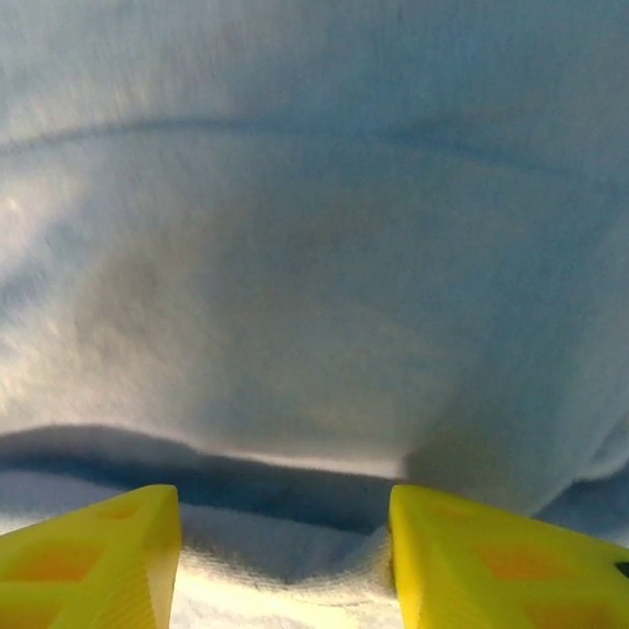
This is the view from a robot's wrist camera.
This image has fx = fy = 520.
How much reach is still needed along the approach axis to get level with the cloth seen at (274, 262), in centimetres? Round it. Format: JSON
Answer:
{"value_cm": 1}
